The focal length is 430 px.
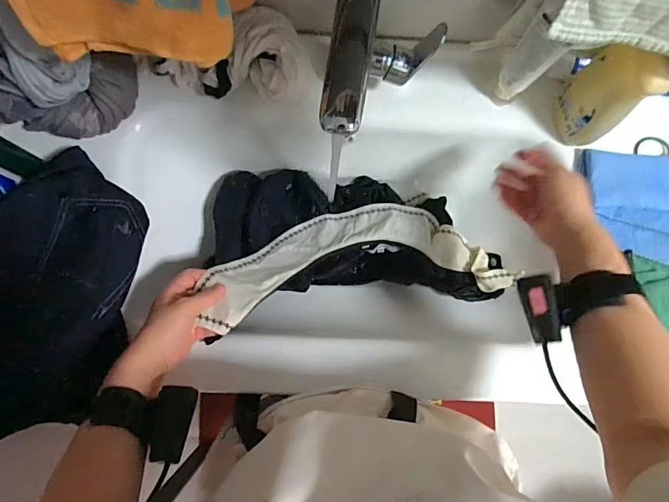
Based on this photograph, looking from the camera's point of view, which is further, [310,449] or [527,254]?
[527,254]

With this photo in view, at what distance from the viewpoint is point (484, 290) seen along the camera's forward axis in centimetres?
61.0

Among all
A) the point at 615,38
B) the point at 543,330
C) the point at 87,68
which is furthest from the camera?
the point at 87,68

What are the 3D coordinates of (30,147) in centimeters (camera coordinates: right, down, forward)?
(-39.5, -13.5, 55.2)

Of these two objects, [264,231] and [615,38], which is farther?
[264,231]

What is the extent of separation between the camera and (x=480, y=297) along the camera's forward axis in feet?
2.019

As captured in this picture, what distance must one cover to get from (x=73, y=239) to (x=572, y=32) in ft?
1.794

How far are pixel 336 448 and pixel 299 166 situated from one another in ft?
1.463

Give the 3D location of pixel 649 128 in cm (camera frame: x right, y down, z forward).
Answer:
(42.3, -16.4, 57.3)

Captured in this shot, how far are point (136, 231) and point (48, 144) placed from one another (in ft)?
0.630

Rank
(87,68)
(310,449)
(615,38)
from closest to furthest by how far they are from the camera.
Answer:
(310,449) < (615,38) < (87,68)

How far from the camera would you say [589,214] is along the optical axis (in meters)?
0.437

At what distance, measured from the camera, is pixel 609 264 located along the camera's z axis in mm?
402

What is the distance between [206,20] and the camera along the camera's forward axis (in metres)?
0.335

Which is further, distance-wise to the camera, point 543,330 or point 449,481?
point 543,330

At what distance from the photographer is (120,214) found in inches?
20.28

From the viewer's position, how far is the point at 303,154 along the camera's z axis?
2.101 ft

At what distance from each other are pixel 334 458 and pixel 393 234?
1.178 feet

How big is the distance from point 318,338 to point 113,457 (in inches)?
11.68

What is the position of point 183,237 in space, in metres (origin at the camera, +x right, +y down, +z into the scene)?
(-0.223, -0.019, 0.627)

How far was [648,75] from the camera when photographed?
42.7 centimetres

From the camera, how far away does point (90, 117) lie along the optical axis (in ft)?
1.687

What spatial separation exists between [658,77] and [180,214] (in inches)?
23.36
